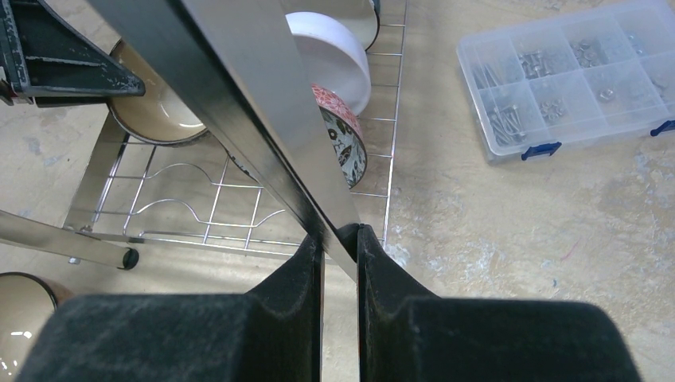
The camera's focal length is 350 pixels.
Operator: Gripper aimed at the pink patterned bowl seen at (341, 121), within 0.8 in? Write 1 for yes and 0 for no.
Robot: 0
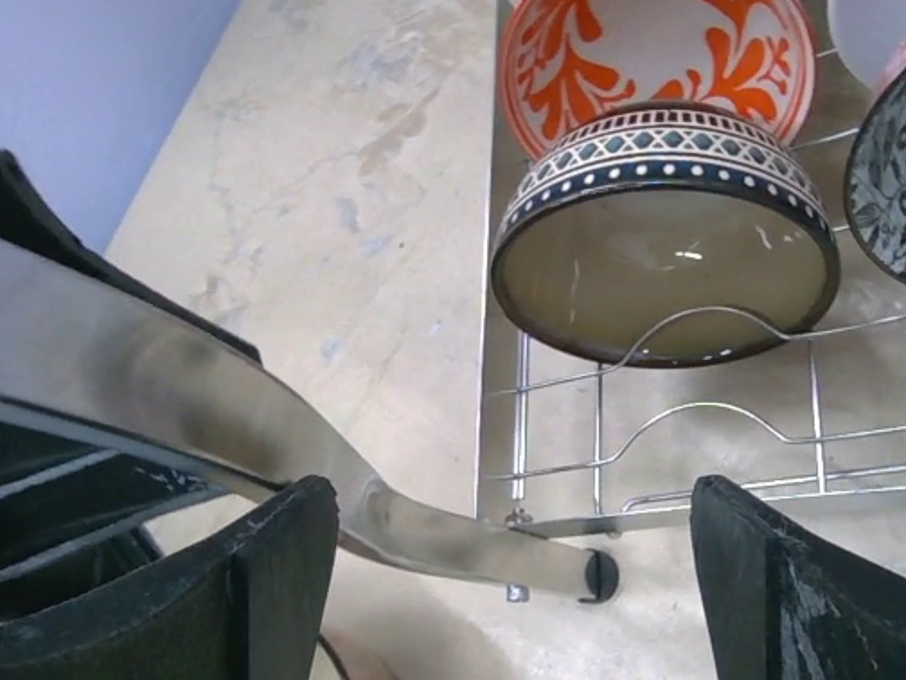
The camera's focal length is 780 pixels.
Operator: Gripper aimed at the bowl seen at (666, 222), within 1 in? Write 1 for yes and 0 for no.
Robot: 0
